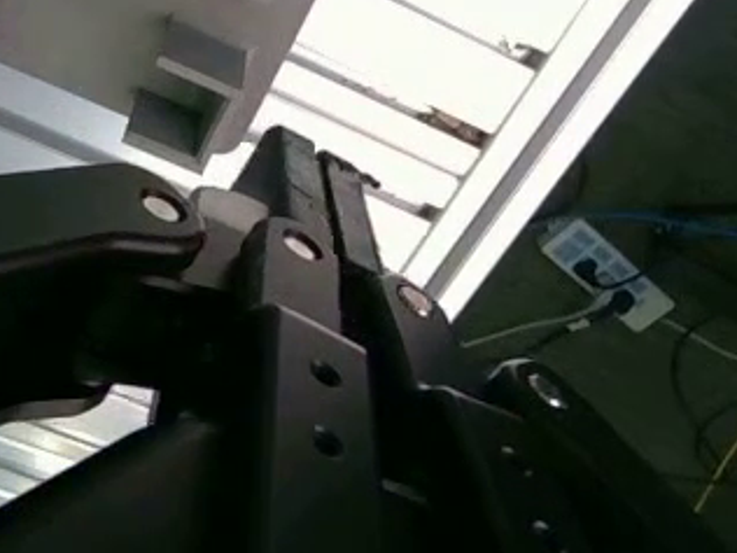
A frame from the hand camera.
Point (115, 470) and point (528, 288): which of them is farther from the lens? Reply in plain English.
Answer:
Seen from the camera, of point (115, 470) and point (528, 288) the further one is point (528, 288).
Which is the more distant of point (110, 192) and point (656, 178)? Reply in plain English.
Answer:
Given point (110, 192) and point (656, 178), the farther one from the lens is point (656, 178).
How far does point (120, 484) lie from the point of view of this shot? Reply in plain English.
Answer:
The camera depth at point (120, 484) is 7.6 centimeters.
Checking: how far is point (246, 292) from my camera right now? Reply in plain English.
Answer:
Looking through the camera, point (246, 292) is about 10.9 centimeters away.
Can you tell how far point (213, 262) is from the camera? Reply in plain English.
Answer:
The camera is separated from point (213, 262) by 11.4 centimeters.
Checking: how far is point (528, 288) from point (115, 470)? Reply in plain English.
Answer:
The Euclidean distance from point (528, 288) to point (115, 470) measures 140.0 centimeters.
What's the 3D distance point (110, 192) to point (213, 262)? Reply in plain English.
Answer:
A straight line from point (110, 192) to point (213, 262) would be 1.6 centimeters long.
